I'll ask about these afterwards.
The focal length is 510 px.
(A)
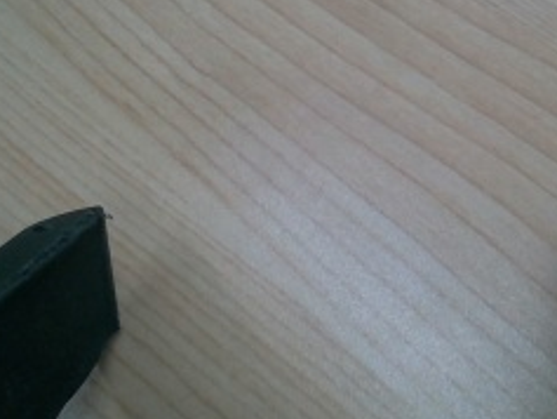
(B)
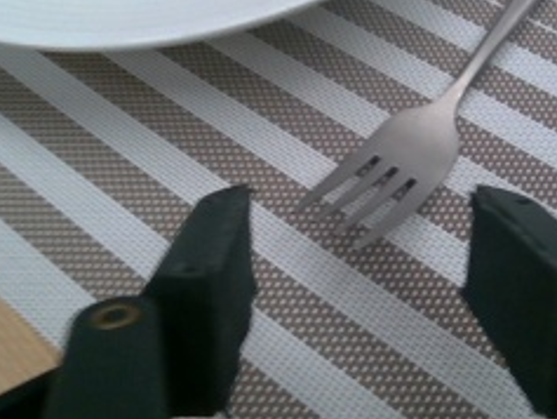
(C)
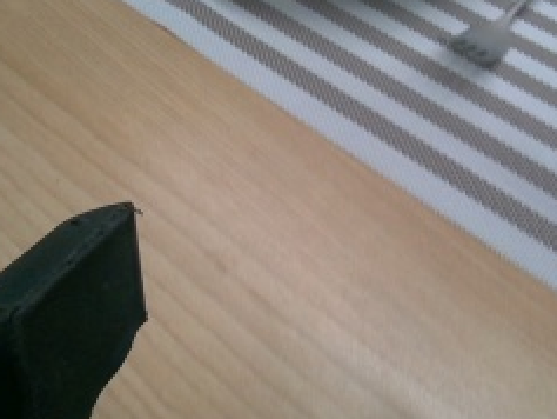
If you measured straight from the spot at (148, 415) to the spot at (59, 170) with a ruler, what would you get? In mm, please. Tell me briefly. Roughly 108 millimeters in a straight line.
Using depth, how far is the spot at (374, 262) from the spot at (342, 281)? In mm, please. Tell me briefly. Best guess: 15 millimeters.
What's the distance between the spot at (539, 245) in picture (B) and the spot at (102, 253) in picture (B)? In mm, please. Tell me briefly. I'd say 109 millimeters.
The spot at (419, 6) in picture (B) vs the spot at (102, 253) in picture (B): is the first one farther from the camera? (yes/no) Yes.
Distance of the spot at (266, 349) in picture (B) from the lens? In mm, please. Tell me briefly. 126 millimeters or so.
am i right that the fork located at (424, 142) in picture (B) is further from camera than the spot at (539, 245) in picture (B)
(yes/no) Yes.
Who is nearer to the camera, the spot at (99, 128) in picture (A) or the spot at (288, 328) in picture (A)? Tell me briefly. The spot at (288, 328) in picture (A) is in front.
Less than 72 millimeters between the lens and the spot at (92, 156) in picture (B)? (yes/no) No.
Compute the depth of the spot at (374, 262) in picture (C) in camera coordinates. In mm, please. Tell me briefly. I'd say 192 millimeters.
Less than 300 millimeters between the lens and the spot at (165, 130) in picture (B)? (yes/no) Yes.
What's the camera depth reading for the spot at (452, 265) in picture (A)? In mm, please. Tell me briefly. Somewhere near 100 millimeters.
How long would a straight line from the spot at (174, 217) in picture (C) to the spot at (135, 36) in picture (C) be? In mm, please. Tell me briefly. Roughly 108 millimeters in a straight line.
